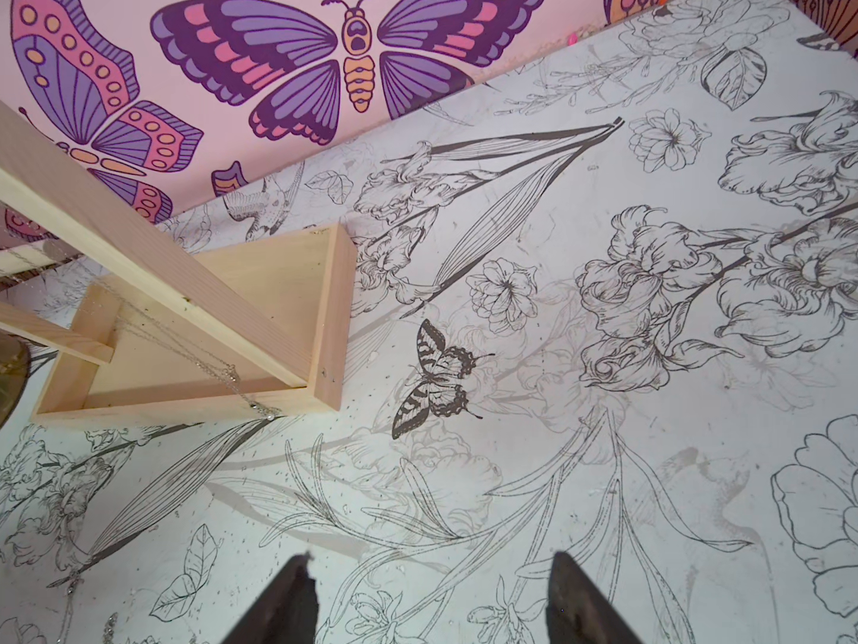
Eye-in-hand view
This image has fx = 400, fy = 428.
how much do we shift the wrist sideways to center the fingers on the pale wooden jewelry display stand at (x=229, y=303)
left: 4.7 inches

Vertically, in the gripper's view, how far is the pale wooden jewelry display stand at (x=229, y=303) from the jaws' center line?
up: 0.2 inches

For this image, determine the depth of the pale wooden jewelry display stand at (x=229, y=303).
9.3 inches

